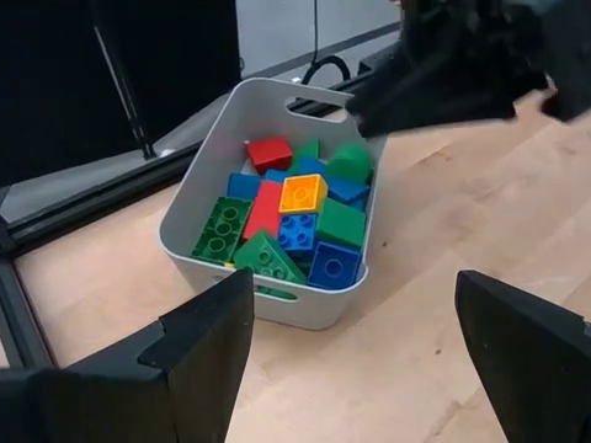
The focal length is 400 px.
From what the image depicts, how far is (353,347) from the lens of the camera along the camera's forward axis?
0.302 m

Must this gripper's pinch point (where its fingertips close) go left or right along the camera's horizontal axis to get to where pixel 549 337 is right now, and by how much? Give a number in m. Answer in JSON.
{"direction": "right", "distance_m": 0.028}

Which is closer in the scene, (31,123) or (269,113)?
(269,113)

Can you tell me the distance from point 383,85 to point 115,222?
25.9cm

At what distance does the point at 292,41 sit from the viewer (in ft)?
7.033

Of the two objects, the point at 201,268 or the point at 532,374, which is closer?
the point at 532,374

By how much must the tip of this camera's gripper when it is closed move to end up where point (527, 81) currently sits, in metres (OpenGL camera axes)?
(0.100, 0.090, -0.085)

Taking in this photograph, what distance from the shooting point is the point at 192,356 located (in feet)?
0.225

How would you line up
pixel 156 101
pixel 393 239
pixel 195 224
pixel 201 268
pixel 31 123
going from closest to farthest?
pixel 201 268
pixel 195 224
pixel 393 239
pixel 31 123
pixel 156 101

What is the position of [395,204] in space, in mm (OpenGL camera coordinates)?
(98, 16, -385)

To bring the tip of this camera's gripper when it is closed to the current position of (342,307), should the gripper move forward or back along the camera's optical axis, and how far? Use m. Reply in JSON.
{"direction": "forward", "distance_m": 0.168}

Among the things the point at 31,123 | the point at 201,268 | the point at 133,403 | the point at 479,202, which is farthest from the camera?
the point at 31,123

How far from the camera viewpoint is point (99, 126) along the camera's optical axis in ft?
4.707

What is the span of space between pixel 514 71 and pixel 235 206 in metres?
0.236

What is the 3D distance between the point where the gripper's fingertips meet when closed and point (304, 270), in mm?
207

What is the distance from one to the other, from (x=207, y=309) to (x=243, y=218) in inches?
10.27

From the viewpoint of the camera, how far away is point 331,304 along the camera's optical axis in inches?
10.51

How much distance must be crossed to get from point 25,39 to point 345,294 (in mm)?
1329

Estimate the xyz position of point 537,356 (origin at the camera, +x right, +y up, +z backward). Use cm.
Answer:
(4.4, -2.5, -7.0)

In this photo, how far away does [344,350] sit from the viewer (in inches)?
11.83

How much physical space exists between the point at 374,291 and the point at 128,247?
213mm

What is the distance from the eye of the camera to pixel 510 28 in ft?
0.586

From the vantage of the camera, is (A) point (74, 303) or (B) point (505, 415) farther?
(A) point (74, 303)

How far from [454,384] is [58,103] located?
57.39 inches

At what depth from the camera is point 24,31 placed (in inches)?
45.16

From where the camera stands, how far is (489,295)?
0.086m

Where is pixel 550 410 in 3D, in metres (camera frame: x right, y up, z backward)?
(0.045, -0.033, -0.067)
